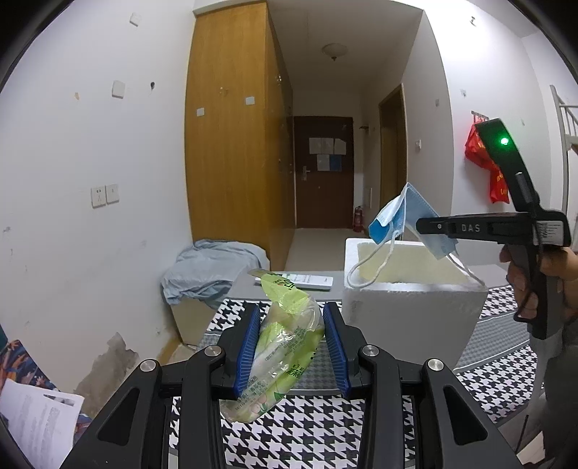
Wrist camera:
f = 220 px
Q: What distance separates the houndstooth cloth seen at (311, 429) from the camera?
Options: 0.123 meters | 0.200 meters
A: 0.200 meters
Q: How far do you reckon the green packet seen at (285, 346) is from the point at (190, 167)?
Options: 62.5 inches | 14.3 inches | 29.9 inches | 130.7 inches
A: 62.5 inches
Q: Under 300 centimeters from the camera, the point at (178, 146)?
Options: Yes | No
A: Yes
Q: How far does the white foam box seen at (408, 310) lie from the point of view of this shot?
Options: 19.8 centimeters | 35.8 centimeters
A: 19.8 centimeters
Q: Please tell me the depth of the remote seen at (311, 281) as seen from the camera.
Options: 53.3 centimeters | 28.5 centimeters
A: 53.3 centimeters
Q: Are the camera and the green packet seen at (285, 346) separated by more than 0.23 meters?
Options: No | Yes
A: No
